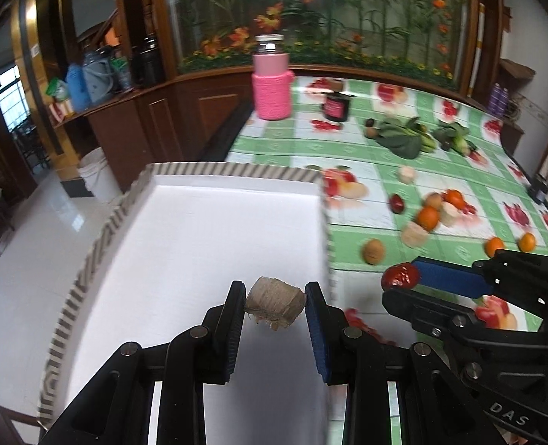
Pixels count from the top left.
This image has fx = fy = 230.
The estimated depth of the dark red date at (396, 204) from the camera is 10.4 inches.
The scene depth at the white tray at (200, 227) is 9.8 inches.
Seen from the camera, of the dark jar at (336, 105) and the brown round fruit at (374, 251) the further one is the dark jar.
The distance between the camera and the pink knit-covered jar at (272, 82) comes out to 15.8 inches.
